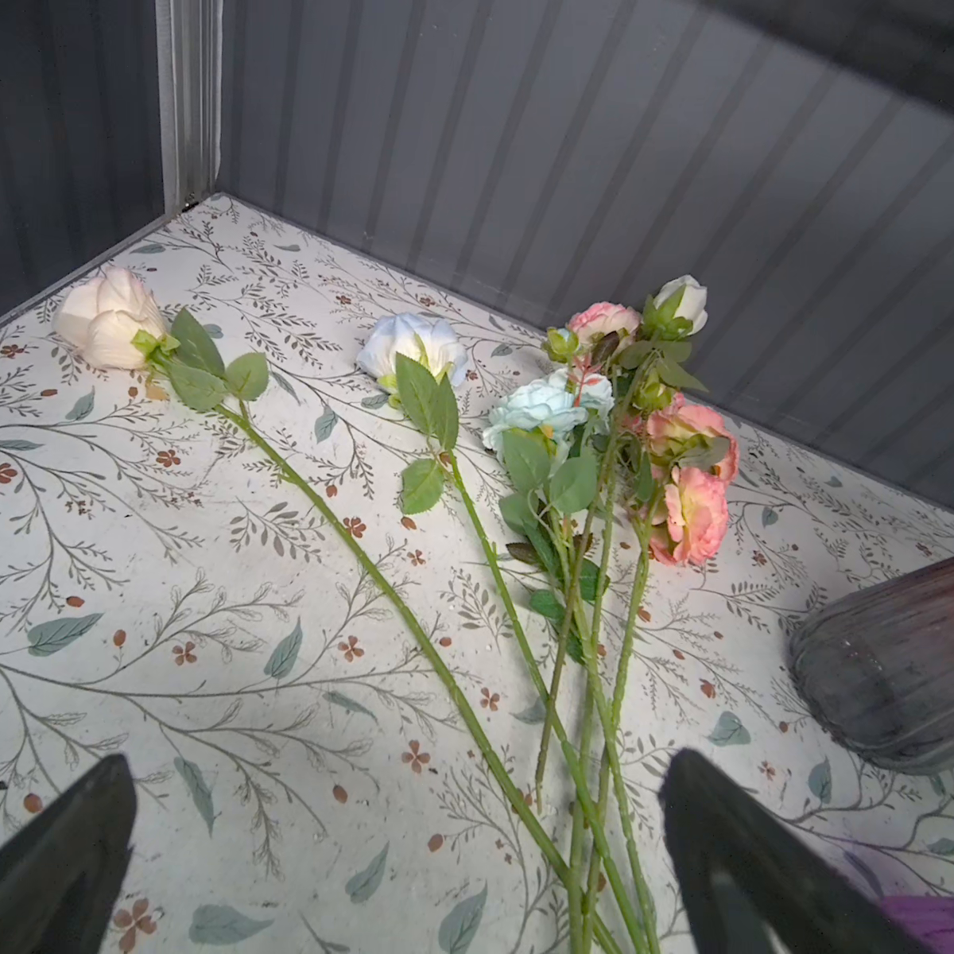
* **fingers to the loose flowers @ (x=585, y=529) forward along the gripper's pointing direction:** 24.8 cm
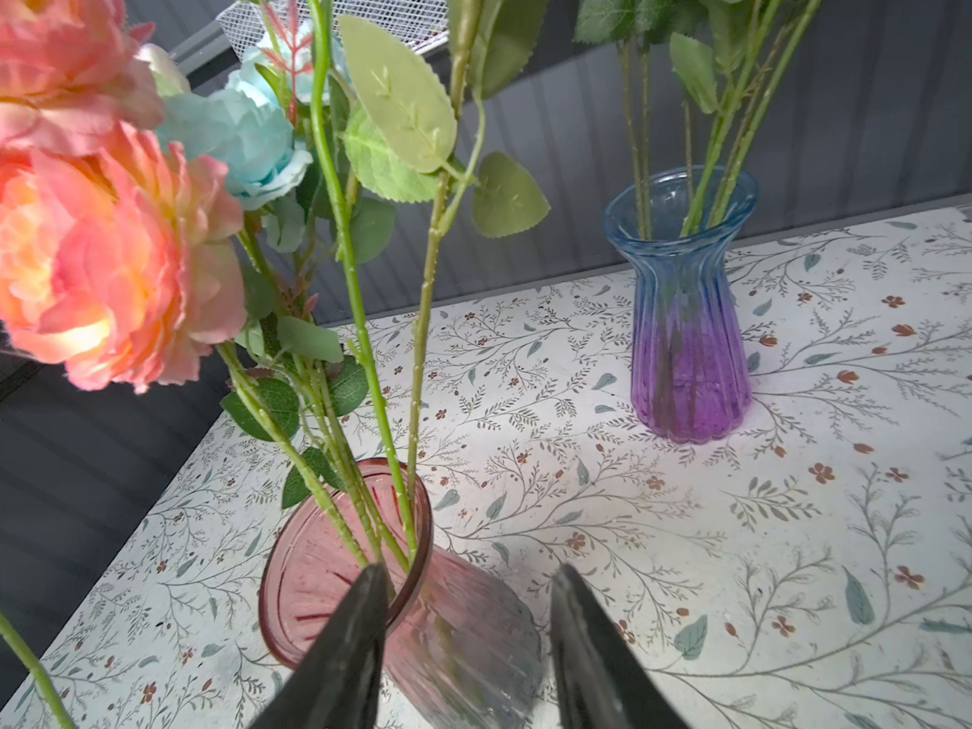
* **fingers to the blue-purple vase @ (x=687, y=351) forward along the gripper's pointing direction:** 23.9 cm
